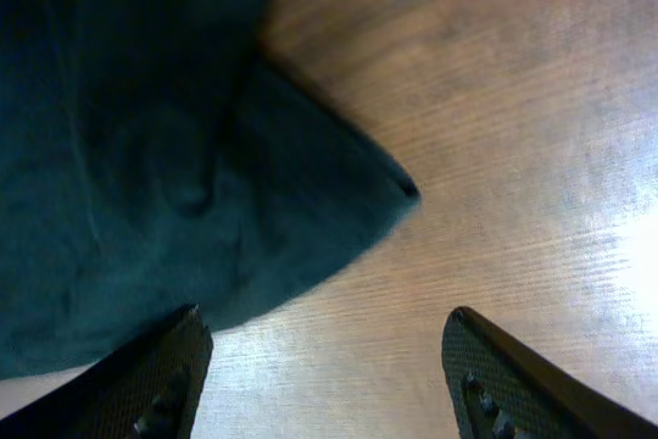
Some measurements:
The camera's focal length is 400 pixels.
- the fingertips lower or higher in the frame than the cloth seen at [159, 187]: lower
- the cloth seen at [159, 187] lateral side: left
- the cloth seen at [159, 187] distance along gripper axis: 6.8 cm
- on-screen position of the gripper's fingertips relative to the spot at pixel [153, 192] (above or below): below
